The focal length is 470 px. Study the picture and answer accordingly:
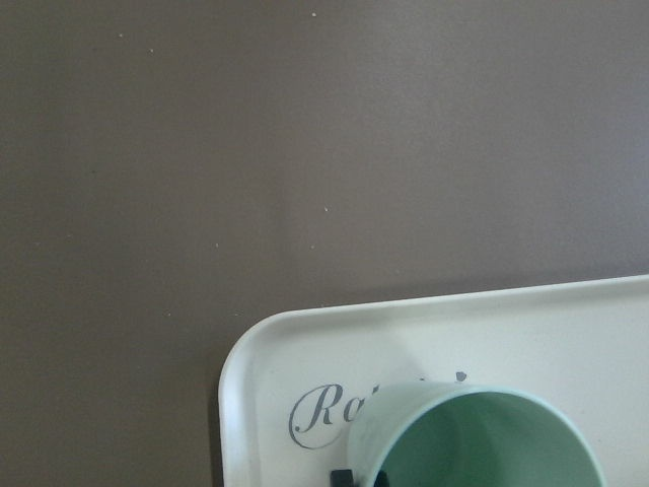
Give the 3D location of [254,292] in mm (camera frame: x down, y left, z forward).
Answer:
(22, 34, 225)

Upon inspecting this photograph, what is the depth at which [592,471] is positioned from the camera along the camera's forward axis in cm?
19.3

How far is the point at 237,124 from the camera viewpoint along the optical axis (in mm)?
239

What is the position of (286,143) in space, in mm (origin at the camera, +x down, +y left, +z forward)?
(-52, 20, 240)

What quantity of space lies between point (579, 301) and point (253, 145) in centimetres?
18.6

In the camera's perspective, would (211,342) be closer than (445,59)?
Yes

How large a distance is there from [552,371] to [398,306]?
86 millimetres

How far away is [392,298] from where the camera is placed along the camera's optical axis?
23.3cm

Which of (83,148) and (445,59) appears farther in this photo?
(445,59)

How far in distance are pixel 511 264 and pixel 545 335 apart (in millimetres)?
39

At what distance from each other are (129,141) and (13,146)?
53mm

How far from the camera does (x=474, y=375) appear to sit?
230 millimetres

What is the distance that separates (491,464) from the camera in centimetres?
20.5

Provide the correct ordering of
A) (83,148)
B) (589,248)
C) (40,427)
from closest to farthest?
1. (40,427)
2. (83,148)
3. (589,248)

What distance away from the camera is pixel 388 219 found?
0.788 ft

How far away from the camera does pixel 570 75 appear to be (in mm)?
269

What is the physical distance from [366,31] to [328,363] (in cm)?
17.7

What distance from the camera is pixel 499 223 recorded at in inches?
9.75

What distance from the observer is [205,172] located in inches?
9.14

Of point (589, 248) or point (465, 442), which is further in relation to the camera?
point (589, 248)

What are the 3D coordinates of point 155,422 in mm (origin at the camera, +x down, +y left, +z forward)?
(78, 75, 210)

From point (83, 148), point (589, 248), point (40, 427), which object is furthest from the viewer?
point (589, 248)

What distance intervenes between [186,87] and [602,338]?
0.248 metres
